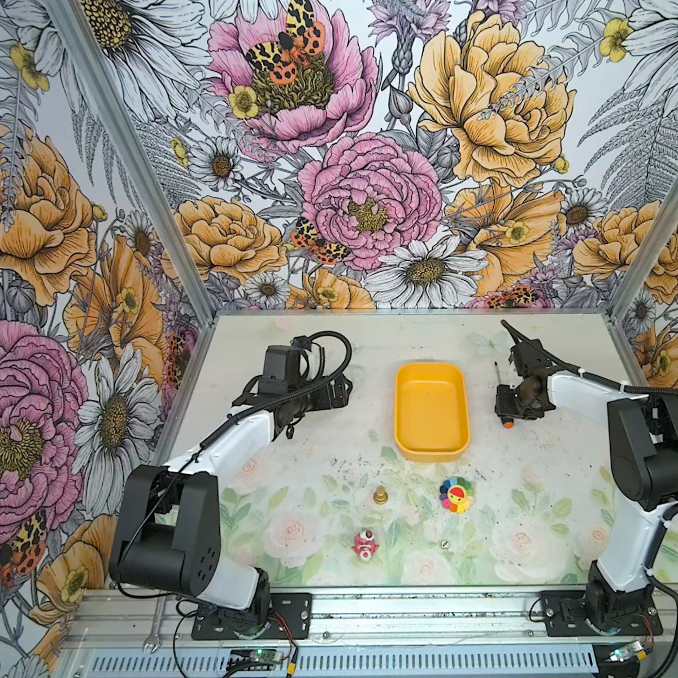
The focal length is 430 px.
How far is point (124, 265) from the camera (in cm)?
89.9
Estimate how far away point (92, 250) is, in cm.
80.2
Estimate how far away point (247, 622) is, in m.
0.68
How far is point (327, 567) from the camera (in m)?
0.81
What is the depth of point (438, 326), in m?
1.22
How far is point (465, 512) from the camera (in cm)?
87.4
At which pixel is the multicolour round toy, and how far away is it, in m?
(456, 495), 0.883 m
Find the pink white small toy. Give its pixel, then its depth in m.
(364, 546), 0.788 m
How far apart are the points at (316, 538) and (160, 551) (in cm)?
43.9
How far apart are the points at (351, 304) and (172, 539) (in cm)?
89.1
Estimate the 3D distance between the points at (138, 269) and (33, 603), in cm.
64.1
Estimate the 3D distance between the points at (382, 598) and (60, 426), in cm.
63.6
